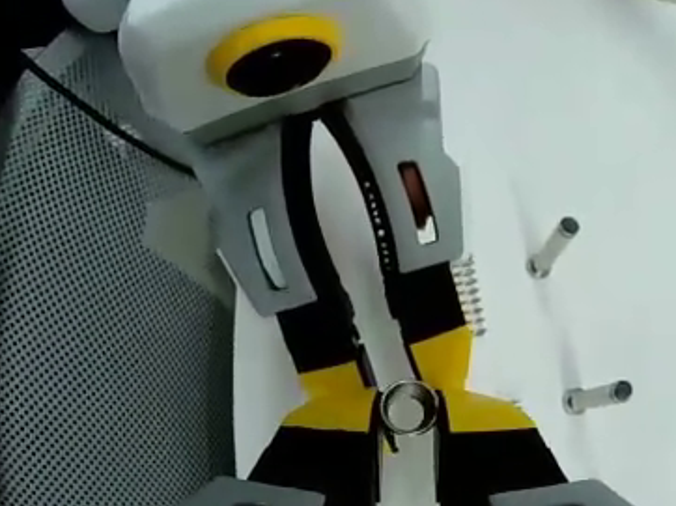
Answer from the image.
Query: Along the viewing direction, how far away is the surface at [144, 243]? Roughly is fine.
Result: Roughly 23 cm
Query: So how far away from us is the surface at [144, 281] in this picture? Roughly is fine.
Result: Roughly 23 cm
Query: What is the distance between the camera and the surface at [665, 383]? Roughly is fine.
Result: Roughly 18 cm
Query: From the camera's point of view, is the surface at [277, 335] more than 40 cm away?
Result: No
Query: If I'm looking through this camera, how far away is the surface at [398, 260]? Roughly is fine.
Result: Roughly 12 cm
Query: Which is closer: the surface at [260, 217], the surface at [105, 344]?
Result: The surface at [260, 217]
